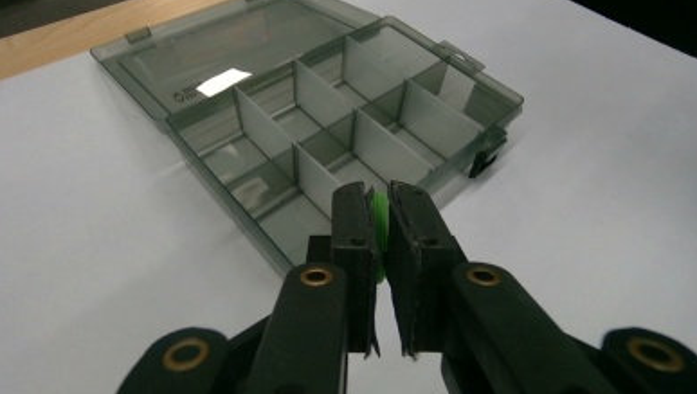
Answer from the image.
**What's the range from the camera to point (190, 71)?**
301 mm.

**Find the depth of point (276, 18).**
357 mm.

**More than 900 mm between the camera and point (649, 60)?**
No.

**Is point (380, 317) less than 88 mm away from where the picture was taken?**
No.

**Please tell me the depth of point (314, 195) as seen from the camera.**
241 mm.

**Measure point (380, 317) to point (190, 71), straight line.**
234 mm.

**what depth is point (690, 297) at**
237 mm.

